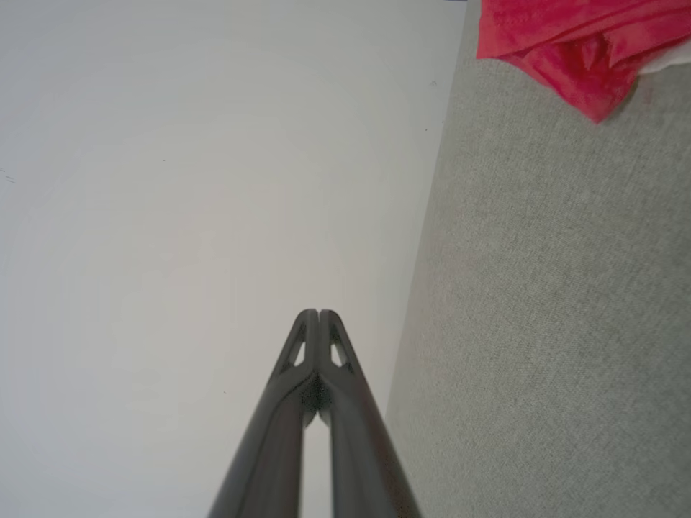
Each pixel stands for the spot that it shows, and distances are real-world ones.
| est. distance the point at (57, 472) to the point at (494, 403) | 97 cm |
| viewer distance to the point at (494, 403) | 23 cm |
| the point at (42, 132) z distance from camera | 47 cm |
